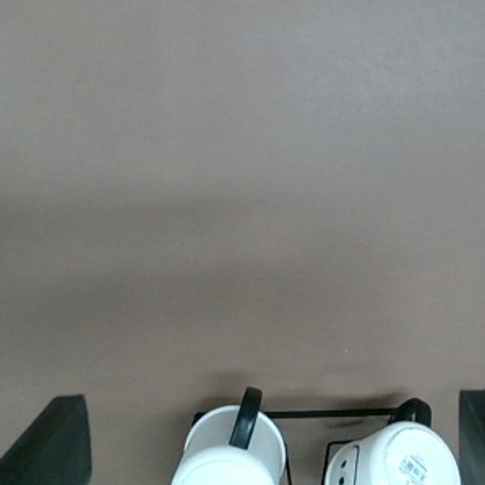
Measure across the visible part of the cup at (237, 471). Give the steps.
Real size ≈ 8.2 cm
Edges: (180, 461), (279, 479)
Size in the image = √((279 − 180)² + (479 − 461)²) = 101 px
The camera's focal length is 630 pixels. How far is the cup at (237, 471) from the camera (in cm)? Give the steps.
Distance from the camera = focal length × real size / size in the image = 630 × 8.2 / 101 = 51.1 cm
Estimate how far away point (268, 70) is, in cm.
61.4
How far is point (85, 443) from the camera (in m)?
0.146
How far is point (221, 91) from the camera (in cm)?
61.5
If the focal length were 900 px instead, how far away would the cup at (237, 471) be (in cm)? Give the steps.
Distance from the camera = focal length × real size / size in the image = 900 × 8.2 / 101 = 73.1 cm
